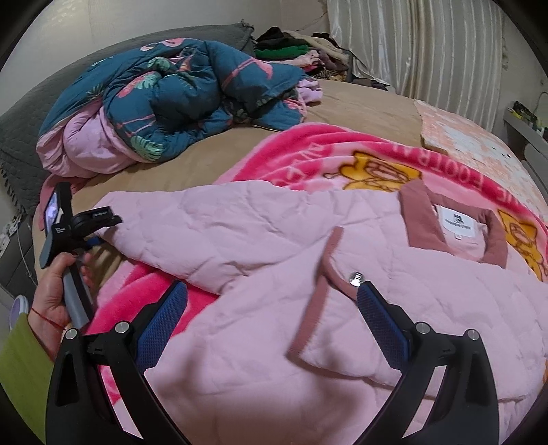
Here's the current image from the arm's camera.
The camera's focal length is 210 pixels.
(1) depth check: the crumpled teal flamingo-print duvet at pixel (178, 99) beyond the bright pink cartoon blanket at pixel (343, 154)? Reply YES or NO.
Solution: YES
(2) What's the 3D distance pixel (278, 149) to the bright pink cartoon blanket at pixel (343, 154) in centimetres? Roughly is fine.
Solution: 14 centimeters
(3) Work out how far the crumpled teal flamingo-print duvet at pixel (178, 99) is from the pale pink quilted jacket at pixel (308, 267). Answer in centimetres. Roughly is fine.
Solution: 60 centimeters
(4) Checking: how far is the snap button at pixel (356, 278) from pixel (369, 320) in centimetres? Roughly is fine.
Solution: 10 centimeters
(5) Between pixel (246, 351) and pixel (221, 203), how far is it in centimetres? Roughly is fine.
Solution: 20 centimeters
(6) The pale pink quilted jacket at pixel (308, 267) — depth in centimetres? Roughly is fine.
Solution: 22 centimeters
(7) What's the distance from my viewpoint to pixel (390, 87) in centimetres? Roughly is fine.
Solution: 165 centimeters
